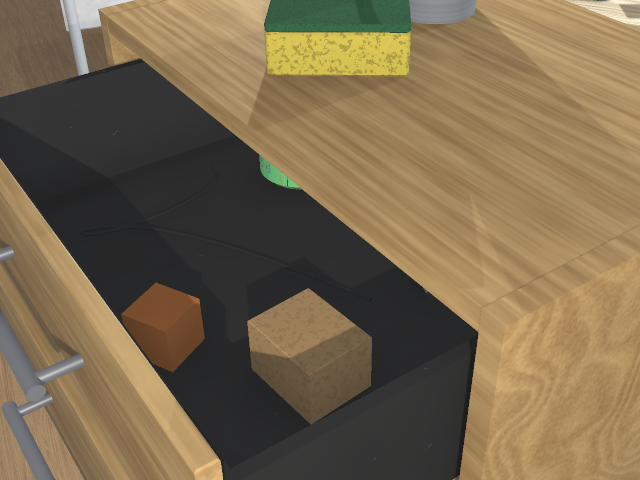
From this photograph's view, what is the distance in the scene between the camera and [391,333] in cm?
56.9

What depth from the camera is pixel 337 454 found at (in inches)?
15.41

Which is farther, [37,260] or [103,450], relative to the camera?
[103,450]

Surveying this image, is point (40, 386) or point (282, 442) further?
point (40, 386)

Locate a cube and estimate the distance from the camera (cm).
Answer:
(165,325), 52.6 cm

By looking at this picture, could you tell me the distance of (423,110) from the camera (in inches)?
21.15

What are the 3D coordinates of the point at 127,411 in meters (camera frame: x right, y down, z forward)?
(-0.095, 0.085, 0.408)

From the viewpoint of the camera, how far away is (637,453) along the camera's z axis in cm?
56.1

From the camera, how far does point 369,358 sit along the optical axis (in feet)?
1.68

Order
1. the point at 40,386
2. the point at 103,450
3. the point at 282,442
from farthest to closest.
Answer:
the point at 103,450 > the point at 40,386 > the point at 282,442

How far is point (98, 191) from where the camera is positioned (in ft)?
2.36

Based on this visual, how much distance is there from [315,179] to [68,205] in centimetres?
31.0

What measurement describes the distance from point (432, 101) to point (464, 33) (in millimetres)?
117

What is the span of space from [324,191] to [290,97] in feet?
0.36

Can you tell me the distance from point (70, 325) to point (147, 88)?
12.20 inches

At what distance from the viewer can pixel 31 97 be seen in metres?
0.66

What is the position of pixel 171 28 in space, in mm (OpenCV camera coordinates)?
(-117, -167, 653)

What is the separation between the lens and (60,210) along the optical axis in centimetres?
69.6
